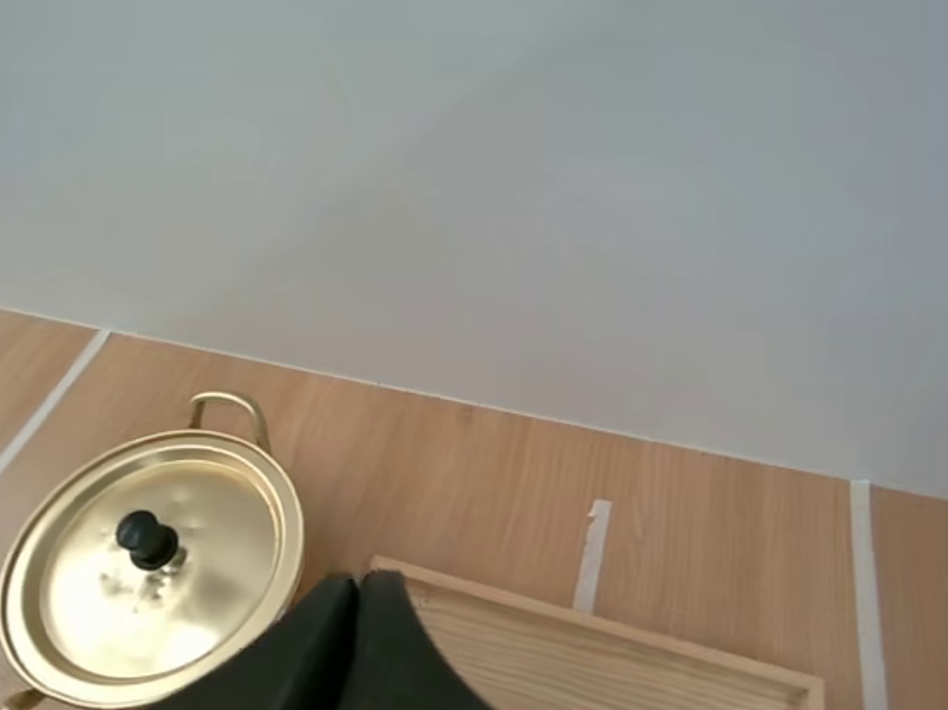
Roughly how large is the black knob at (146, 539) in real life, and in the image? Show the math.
True size: about 3.4 cm
Opposite edges: (124, 517), (168, 561)
Size in pixels = sqrt((168 - 124)^2 + (561 - 517)^2) = 62 px
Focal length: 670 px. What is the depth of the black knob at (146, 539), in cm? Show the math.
Depth = focal length * true size / size in pixels = 670 * 3.4 / 62 = 36.7 cm
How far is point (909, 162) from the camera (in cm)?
28.3
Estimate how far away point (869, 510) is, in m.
0.437
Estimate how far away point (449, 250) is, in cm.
40.1
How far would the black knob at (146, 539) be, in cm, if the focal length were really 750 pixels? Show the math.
Depth = focal length * true size / size in pixels = 750 * 3.4 / 62 = 41.1 cm
